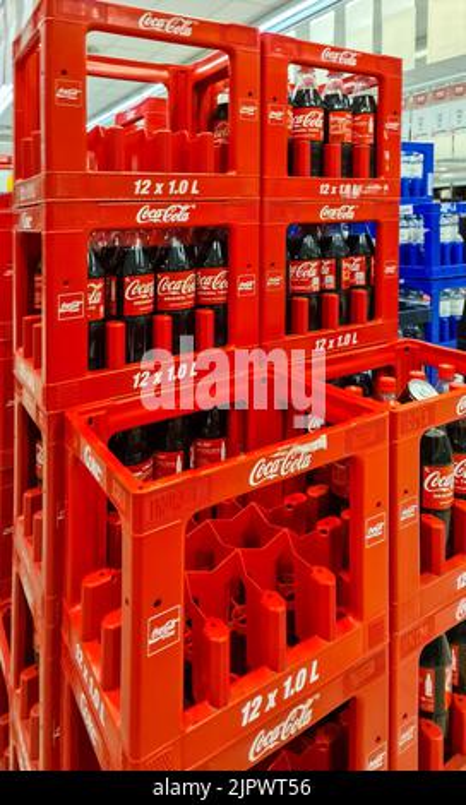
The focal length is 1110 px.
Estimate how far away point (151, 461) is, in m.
1.886
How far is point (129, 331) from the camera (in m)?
1.842
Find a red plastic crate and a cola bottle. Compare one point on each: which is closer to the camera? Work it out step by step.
Red plastic crate: pixel (167, 598), depth ≈ 137.9 cm
Cola bottle: pixel (95, 307), depth ≈ 178.7 cm
Depths: 137.9 < 178.7
Answer: red plastic crate
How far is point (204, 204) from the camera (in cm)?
185.2
